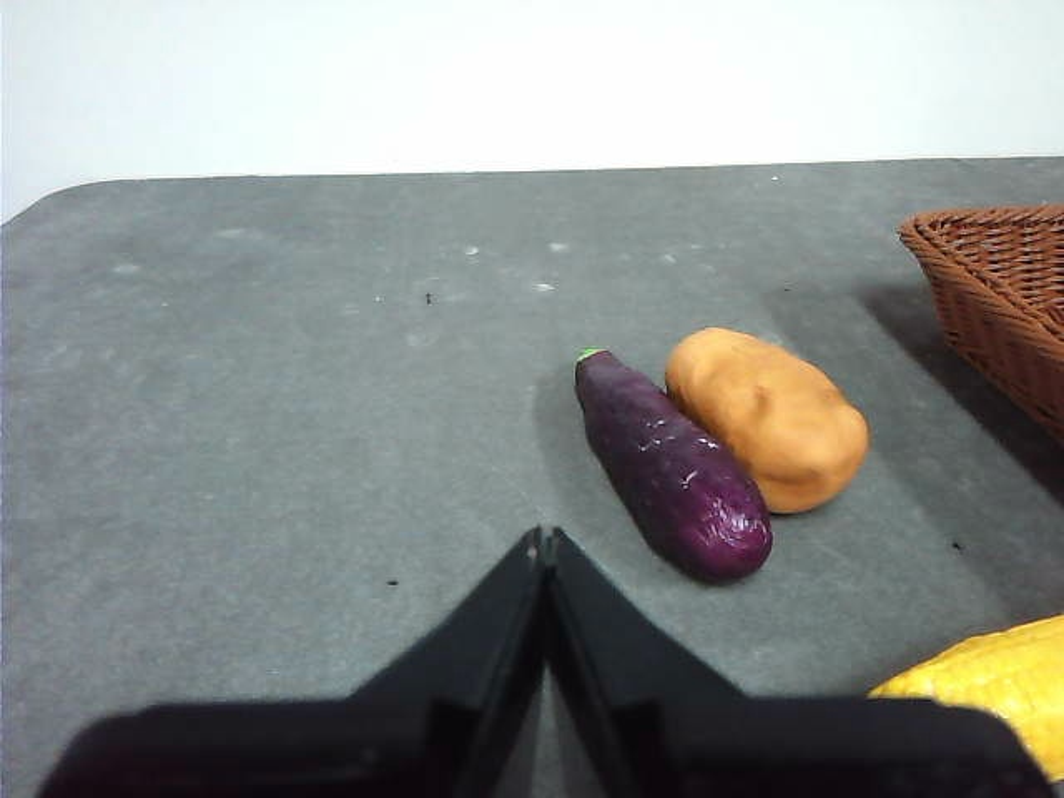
Operator: Reading the photo as a north-up map, which of the yellow corn cob or the eggplant would you reach first when walking in from its northern edge?
(1) the eggplant
(2) the yellow corn cob
Robot: 1
Operator: Which is nearer to bumping into the bottom border of the picture: the eggplant or the yellow corn cob?
(1) the eggplant
(2) the yellow corn cob
Robot: 2
Operator: Cropping away the half of the image without the yellow corn cob, which half would be kept, right or left?
(1) right
(2) left
Robot: 1
Operator: Does the left half of the photo contain more or less of the eggplant than the right half?
(1) more
(2) less
Robot: 2
Operator: Which way, right or left in the camera view, would the eggplant need to slide to close the horizontal gap with the yellow corn cob?
(1) right
(2) left
Robot: 1
Operator: After mirroring the image top-to-bottom, is the basket located at column 1006, row 323 on the right or left side?
(1) left
(2) right
Robot: 2
